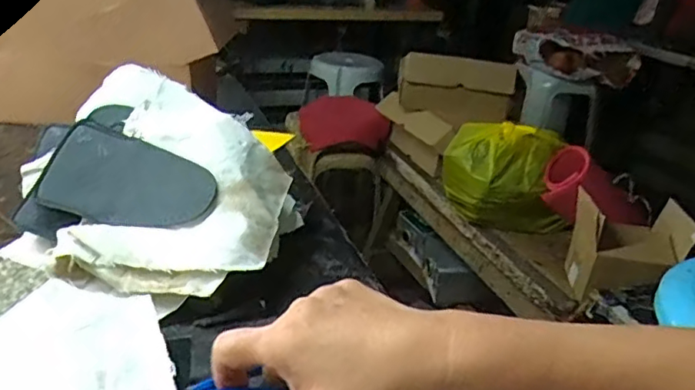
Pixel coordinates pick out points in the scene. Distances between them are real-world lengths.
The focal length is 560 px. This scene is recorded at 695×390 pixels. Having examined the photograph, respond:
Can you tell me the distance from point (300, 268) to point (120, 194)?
0.580 feet

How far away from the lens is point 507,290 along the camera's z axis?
1082mm

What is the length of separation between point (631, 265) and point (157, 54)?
0.787 meters

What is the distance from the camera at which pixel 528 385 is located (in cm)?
27.6

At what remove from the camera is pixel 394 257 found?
1647 millimetres

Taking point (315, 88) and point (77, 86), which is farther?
point (315, 88)

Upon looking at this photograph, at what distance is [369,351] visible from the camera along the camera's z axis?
28.0cm

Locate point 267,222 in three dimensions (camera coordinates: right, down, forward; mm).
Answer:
(-70, 24, 492)

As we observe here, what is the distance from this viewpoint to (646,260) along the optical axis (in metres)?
0.869

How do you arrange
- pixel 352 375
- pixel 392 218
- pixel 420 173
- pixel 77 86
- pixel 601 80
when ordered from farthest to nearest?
pixel 601 80 > pixel 392 218 > pixel 420 173 > pixel 77 86 > pixel 352 375

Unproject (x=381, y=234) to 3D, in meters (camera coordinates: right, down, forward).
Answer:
(0.102, 0.118, 1.670)

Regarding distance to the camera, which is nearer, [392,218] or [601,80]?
[392,218]

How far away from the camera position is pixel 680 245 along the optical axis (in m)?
0.862

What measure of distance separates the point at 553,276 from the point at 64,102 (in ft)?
2.830

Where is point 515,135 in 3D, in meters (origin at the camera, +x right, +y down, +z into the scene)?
(0.330, -0.117, 1.099)

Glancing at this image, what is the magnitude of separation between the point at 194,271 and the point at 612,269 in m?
0.713

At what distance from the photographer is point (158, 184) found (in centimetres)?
49.5

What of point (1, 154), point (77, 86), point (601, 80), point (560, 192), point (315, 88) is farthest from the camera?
point (315, 88)

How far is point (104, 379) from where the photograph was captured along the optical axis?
0.346 metres

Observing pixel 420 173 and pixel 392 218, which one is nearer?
pixel 420 173

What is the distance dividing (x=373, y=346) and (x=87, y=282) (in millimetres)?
299

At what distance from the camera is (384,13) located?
2598 mm

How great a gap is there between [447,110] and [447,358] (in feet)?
3.948
